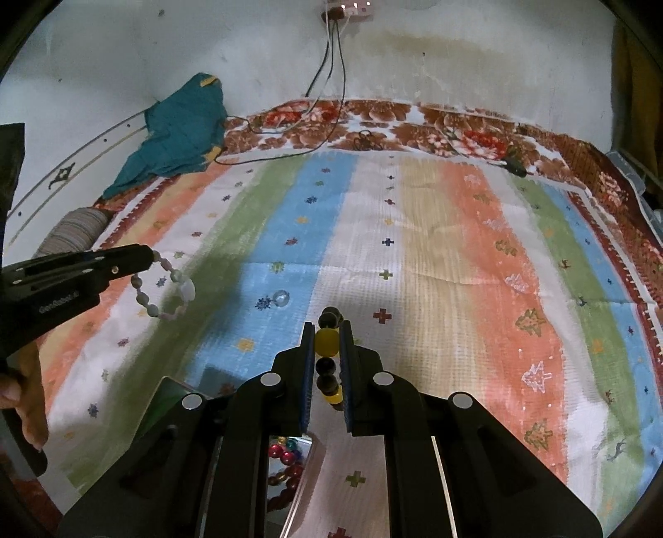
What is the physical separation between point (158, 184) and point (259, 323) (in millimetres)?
652

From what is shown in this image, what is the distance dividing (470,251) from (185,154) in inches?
32.38

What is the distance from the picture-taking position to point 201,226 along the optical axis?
0.429 meters

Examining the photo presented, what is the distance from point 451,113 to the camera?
2.136 ft

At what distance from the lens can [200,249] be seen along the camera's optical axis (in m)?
0.383

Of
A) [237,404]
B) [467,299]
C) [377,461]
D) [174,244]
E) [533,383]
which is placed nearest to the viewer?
[237,404]

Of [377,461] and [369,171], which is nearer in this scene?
[377,461]

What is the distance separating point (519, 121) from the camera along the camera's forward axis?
0.615 metres

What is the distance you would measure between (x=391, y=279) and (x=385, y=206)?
0.165 meters

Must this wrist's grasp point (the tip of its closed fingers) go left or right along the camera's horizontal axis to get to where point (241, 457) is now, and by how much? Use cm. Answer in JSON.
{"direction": "left", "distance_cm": 2.3}

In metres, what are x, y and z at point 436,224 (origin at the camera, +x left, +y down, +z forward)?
(-0.166, -0.072, 0.374)

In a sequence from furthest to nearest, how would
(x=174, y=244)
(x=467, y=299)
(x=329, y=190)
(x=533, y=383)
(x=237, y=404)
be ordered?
(x=329, y=190) → (x=174, y=244) → (x=467, y=299) → (x=533, y=383) → (x=237, y=404)

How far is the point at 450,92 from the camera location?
646 mm

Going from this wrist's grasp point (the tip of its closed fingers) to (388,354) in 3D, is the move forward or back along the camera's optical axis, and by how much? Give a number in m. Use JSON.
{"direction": "forward", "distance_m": 0.110}

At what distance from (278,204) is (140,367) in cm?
35.5

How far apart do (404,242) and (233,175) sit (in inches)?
17.90

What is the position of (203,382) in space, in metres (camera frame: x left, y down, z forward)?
(0.137, 0.120, 0.229)

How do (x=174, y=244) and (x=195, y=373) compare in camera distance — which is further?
(x=174, y=244)

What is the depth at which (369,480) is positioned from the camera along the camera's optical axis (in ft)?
0.507

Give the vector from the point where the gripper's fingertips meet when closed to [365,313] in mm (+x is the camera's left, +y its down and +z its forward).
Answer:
(-36, 11, 146)

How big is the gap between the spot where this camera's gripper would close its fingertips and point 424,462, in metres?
0.087

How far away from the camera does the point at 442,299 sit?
27.4cm

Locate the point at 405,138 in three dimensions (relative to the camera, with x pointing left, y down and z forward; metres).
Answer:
(-0.208, -0.368, 0.623)

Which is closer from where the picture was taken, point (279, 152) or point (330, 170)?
point (330, 170)

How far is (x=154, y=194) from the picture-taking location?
580mm

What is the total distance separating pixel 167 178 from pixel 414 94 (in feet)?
2.840

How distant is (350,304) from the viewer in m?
0.285
